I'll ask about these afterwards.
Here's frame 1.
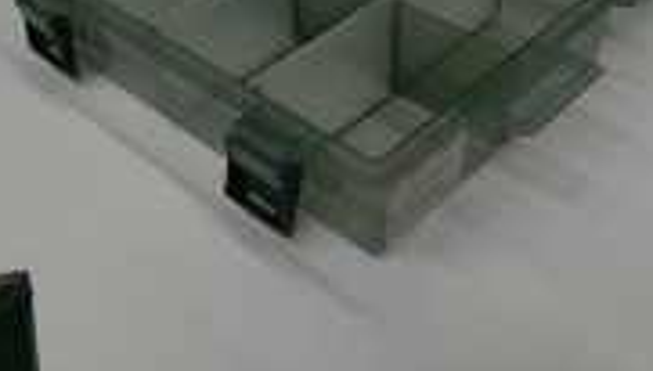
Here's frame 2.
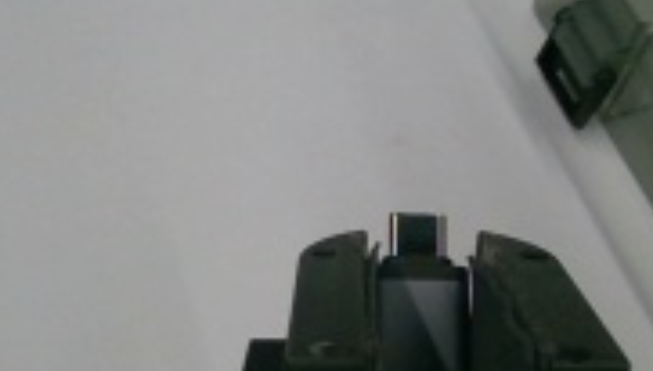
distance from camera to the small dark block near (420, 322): 9.8 centimetres
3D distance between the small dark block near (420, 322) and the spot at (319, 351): 2.5 centimetres
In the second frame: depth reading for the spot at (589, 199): 23.0 centimetres
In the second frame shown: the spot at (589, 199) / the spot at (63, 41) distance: 17.3 centimetres
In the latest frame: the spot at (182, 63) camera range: 25.5 centimetres
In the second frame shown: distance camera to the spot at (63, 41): 26.0 centimetres
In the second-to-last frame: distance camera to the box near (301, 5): 29.7 centimetres
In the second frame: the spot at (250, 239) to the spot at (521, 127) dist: 9.0 centimetres
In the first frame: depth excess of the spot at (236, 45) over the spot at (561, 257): 5.4 centimetres
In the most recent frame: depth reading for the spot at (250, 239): 22.4 centimetres
